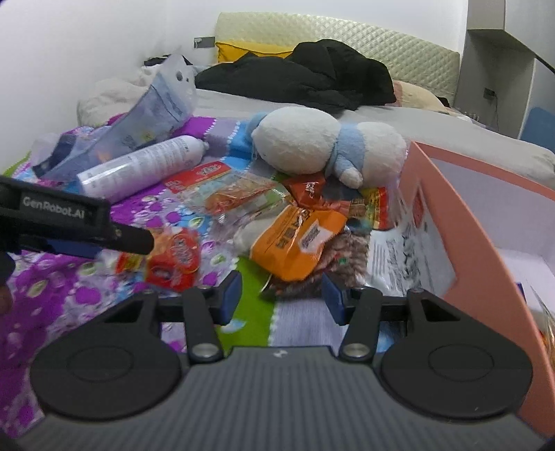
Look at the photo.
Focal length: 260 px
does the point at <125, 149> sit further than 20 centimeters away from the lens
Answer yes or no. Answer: Yes
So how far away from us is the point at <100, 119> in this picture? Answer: 52.0 centimeters
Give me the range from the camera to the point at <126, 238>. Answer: 14.1 centimeters
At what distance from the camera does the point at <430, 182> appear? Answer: 18.9 centimeters
